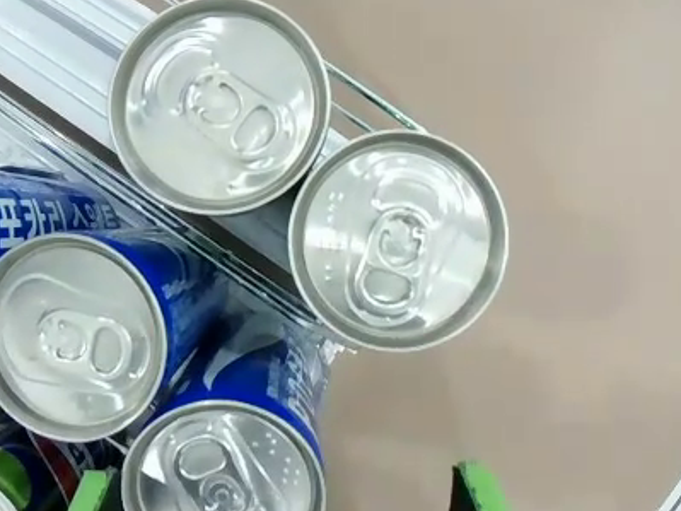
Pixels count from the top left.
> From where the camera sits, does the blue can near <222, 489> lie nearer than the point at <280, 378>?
yes
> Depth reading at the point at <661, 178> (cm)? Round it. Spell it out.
thirty centimetres
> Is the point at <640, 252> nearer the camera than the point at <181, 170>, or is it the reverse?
the point at <181, 170>
